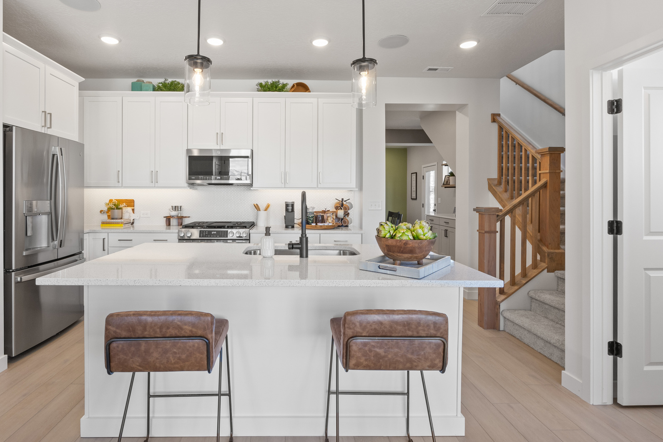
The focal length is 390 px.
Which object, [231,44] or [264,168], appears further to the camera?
[264,168]

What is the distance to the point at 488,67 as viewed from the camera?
444 centimetres

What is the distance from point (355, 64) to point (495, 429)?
2127 millimetres

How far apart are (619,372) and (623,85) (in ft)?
5.57

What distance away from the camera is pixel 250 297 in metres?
2.02

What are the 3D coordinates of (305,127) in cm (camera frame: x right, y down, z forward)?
(-32, -108, 449)

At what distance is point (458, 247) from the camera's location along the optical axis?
5100 millimetres

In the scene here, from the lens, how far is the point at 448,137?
572cm

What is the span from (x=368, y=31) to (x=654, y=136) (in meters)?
2.18

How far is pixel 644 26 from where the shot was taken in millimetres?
2125

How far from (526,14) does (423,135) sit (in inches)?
219

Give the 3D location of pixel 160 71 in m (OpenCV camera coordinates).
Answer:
(-1.98, -1.73, 4.37)

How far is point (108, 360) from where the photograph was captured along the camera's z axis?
1.50m

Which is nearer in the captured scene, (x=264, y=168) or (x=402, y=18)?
(x=402, y=18)

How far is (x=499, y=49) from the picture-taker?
12.8 ft

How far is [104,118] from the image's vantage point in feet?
13.9

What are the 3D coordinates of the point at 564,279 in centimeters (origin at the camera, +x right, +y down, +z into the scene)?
(204, 51, 365)

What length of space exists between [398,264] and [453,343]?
1.77 feet

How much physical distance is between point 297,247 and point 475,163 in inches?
122

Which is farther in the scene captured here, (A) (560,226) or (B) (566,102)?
(A) (560,226)

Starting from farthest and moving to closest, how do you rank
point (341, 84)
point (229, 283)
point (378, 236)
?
point (341, 84)
point (378, 236)
point (229, 283)

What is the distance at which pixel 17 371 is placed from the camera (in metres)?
2.70

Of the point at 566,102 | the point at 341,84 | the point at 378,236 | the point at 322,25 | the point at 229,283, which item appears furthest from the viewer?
the point at 341,84
